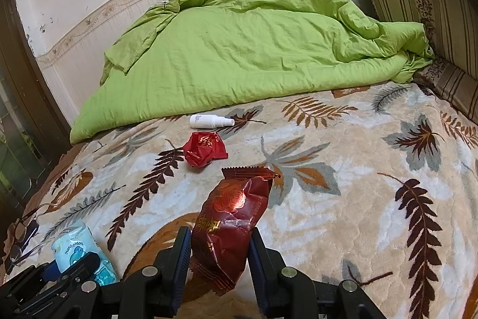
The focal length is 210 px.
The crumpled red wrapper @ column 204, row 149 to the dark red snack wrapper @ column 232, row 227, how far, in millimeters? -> 227 mm.
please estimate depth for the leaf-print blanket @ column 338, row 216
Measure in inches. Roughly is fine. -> 7 in.
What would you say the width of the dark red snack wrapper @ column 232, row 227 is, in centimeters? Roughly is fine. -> 3 cm.
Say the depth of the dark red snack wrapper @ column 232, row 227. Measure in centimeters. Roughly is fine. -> 11 cm.
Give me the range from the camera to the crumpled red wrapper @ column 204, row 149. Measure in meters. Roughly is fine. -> 0.32 m.
